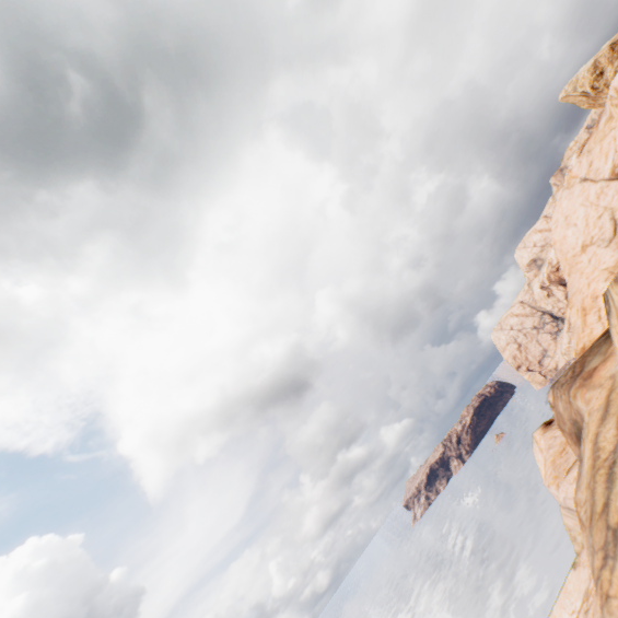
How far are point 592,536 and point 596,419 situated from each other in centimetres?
300

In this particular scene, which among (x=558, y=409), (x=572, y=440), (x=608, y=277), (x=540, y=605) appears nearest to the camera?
(x=572, y=440)

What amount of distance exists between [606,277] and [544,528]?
69256 millimetres

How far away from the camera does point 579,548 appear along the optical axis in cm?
1465

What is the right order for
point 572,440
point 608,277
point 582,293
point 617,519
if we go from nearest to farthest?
point 617,519
point 572,440
point 608,277
point 582,293

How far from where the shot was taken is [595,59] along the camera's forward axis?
73865mm

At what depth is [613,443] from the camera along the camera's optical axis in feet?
26.9

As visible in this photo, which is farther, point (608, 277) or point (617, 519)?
point (608, 277)

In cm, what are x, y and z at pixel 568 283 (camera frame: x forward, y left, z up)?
(2008, -1479, 132)

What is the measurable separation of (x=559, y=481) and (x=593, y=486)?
15602 millimetres

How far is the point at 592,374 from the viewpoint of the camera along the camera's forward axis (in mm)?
10668

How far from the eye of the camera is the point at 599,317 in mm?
17178

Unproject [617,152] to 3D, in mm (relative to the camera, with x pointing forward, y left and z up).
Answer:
(17344, -14932, 7474)

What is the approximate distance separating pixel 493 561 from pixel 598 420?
88449 millimetres

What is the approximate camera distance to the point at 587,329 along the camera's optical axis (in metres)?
17.6

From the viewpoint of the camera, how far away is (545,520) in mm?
65045

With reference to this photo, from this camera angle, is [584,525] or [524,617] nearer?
[584,525]

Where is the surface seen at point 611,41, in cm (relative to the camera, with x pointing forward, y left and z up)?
(7534, -6277, 5511)

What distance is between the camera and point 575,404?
10964 millimetres

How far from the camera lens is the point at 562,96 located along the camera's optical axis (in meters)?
82.3

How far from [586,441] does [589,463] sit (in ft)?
2.39

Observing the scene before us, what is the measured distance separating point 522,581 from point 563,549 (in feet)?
34.6
